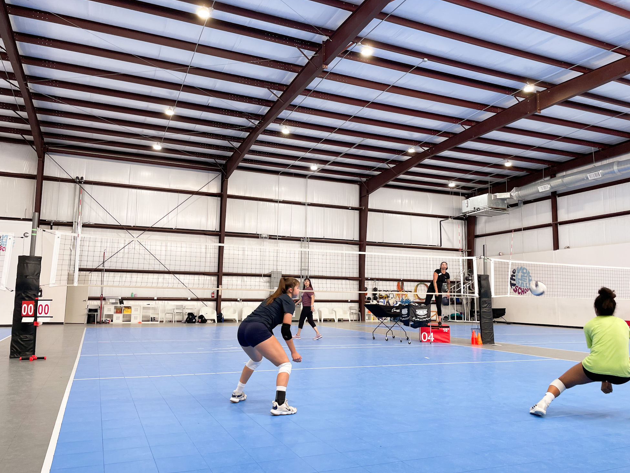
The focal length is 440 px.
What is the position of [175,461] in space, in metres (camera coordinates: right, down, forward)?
(-0.90, 1.45, 2.86)

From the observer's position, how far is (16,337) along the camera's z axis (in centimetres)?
690

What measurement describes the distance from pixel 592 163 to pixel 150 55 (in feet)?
55.1

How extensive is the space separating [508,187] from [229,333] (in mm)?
15672

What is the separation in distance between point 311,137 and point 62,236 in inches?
390

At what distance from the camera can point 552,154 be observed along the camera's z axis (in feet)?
59.0

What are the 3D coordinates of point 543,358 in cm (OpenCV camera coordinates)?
(406, 218, 788)

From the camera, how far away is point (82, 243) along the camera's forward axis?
16.8 m

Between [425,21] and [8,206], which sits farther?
[8,206]

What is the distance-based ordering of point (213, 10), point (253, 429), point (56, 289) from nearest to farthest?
1. point (253, 429)
2. point (213, 10)
3. point (56, 289)

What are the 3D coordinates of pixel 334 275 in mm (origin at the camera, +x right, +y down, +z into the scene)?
(882, 1744, 20034)

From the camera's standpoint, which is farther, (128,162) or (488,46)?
(128,162)

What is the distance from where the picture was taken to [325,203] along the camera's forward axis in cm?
2054

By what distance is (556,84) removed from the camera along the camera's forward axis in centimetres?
1269

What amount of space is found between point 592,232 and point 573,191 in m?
1.91

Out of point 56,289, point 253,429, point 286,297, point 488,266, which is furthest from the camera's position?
point 488,266

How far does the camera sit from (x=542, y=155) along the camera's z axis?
59.9 feet

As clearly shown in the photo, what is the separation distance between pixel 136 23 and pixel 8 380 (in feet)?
26.9

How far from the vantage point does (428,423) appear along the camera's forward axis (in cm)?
381

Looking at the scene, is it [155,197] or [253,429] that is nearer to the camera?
[253,429]

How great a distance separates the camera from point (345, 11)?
32.2ft

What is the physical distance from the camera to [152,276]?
57.4 feet

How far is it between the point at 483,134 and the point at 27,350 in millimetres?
13872
